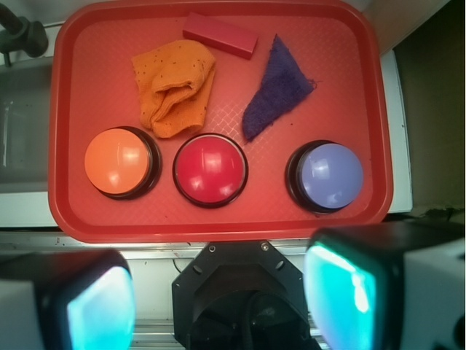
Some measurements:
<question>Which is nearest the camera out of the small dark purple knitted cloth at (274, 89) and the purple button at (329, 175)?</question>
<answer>purple button</answer>
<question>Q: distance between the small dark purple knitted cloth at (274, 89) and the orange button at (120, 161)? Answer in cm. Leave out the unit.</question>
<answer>21.3</answer>
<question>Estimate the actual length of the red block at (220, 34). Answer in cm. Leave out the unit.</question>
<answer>9.8</answer>
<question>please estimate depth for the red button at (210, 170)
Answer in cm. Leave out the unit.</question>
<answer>27.6</answer>
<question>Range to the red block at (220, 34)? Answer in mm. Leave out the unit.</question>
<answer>308</answer>
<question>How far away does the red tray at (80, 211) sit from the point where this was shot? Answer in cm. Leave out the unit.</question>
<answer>30.4</answer>
